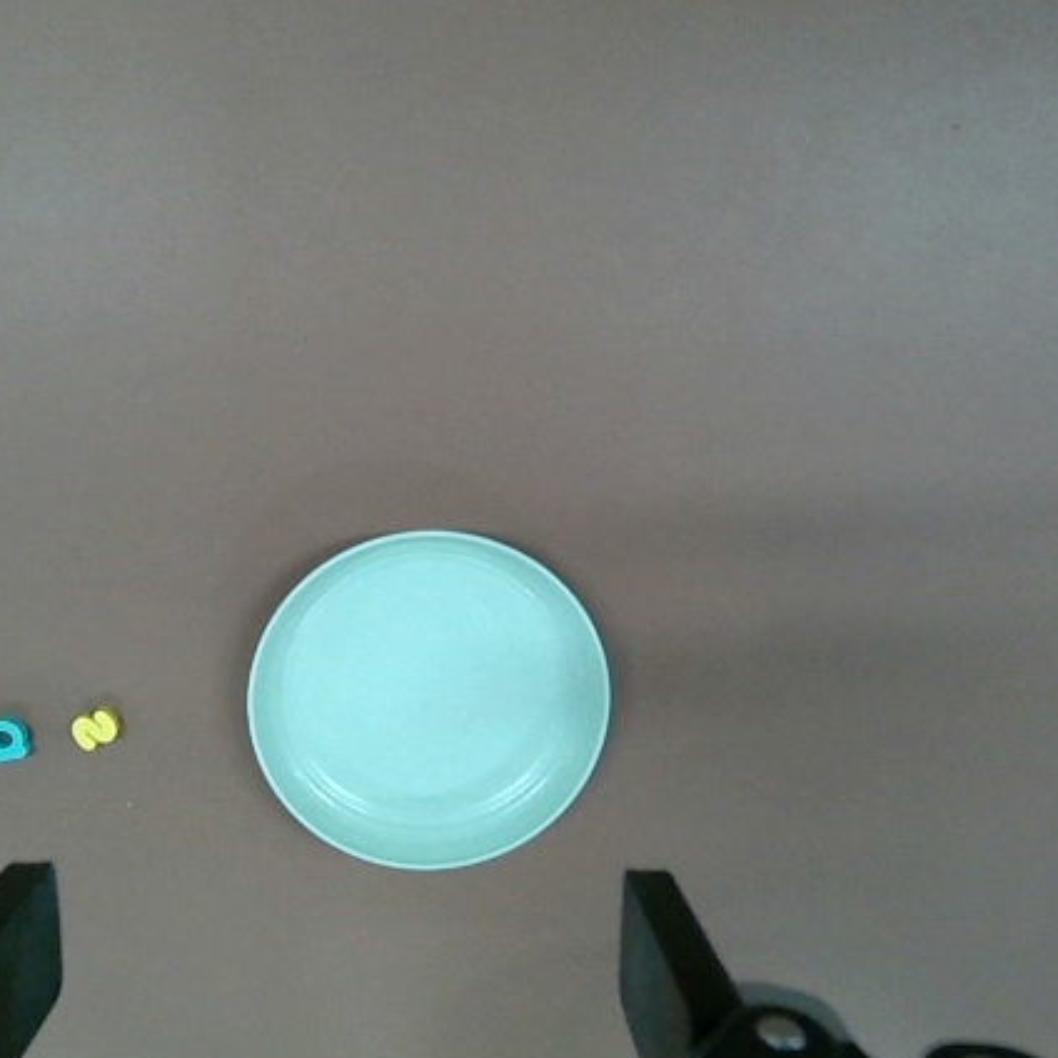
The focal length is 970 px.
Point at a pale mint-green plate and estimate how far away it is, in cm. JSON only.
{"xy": [432, 687], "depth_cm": 55.0}
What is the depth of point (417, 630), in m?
0.542
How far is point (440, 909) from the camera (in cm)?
58.7
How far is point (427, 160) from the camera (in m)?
0.488
